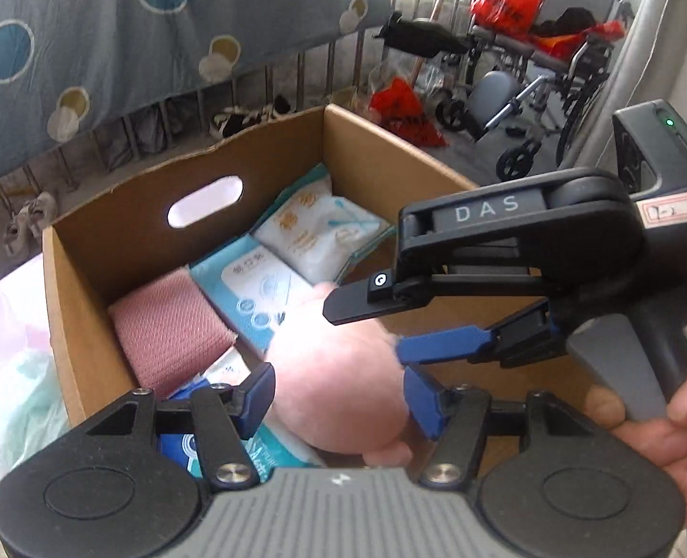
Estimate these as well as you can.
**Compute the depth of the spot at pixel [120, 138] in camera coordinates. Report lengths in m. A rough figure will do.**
1.09 m, roughly.

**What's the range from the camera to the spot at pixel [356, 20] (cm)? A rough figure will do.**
It's about 120 cm away.

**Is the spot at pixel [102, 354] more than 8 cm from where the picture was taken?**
Yep

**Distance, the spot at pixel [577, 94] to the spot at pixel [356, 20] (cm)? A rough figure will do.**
I'd say 95 cm.

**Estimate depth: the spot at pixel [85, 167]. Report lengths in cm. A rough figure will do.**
The spot at pixel [85, 167] sits about 108 cm away.

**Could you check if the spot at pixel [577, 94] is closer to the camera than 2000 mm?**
Yep

